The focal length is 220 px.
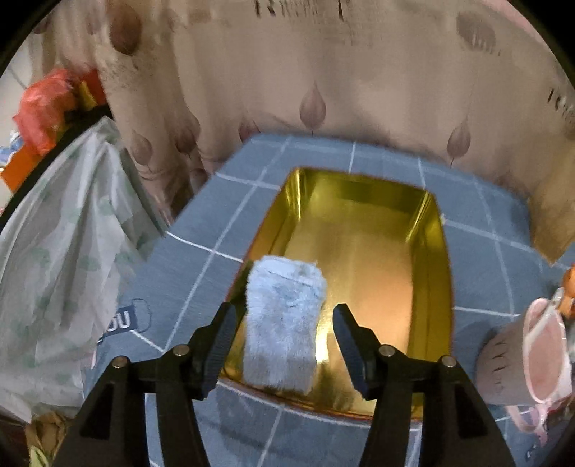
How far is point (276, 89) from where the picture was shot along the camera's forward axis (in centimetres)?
32.7

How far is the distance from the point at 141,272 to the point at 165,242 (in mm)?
49

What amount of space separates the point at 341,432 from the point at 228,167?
37.4 centimetres

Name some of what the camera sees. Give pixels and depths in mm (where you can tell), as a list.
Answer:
- leaf-print curtain [323, 90]: 298 mm
- pink mug [539, 345]
- blue fluffy pouch [284, 323]: 160 mm
- blue checked bedspread [223, 230]: 260 mm
- gold tin [428, 252]: 200 mm
- pale plastic bag [65, 252]

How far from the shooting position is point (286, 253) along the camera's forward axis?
234 mm

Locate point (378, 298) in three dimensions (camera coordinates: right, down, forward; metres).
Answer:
(0.091, 0.049, 0.194)

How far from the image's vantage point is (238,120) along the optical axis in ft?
1.351

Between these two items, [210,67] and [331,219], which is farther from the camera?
[210,67]

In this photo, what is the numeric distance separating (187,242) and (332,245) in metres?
0.170

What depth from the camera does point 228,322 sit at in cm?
10.0

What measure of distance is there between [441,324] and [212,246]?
245mm

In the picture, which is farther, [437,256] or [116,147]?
[116,147]

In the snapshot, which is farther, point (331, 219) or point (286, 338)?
point (331, 219)

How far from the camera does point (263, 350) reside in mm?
142

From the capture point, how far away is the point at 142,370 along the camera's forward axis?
6.2 centimetres

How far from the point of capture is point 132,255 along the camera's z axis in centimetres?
50.8

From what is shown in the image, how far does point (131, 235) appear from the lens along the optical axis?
524mm

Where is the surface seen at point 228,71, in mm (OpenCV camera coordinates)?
(-102, -328, 306)
